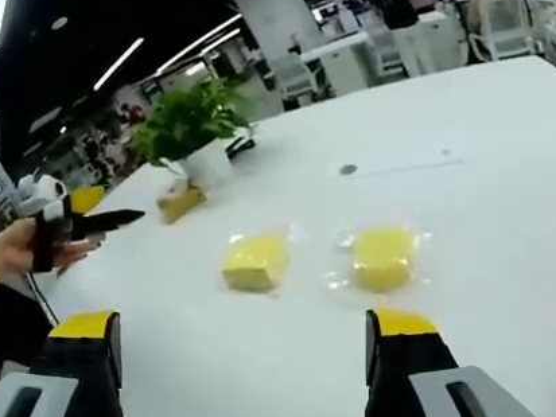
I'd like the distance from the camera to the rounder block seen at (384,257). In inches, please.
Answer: 12.6
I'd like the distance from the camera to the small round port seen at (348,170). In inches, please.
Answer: 23.5
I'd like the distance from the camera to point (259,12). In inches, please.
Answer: 186.0
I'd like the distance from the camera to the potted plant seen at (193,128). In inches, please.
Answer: 29.4
